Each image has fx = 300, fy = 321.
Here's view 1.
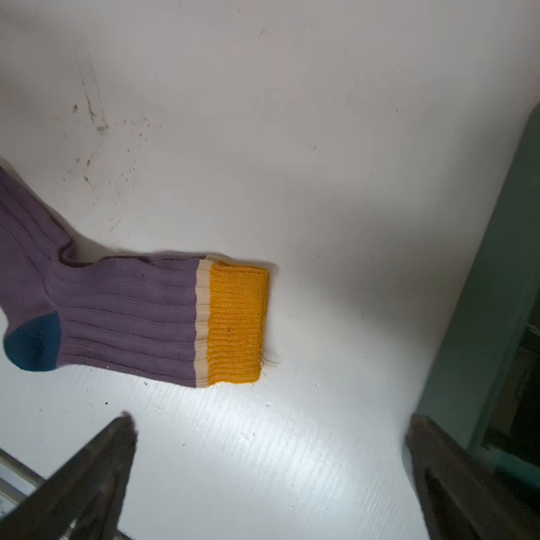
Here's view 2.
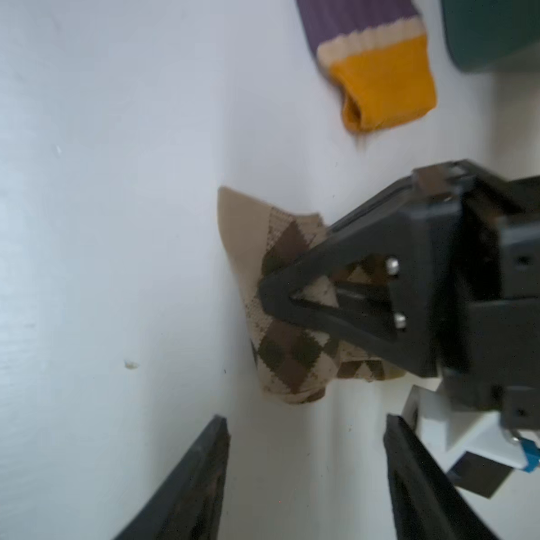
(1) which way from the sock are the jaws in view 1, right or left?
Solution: right
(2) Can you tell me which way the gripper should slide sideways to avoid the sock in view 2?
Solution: left
